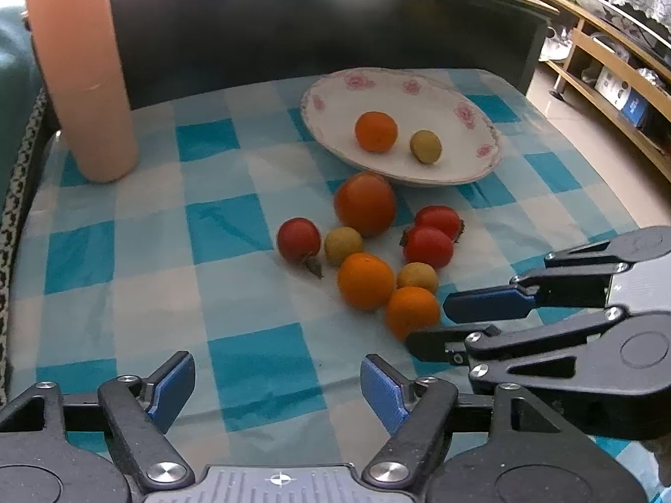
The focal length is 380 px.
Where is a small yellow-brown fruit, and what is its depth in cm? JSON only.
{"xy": [344, 241], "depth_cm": 23.3}
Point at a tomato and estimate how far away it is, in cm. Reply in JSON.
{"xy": [296, 239], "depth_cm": 23.3}
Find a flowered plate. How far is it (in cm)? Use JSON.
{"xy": [338, 98], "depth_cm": 33.6}
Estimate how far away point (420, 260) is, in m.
0.232
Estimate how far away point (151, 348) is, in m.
0.210
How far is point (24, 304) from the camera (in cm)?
22.0
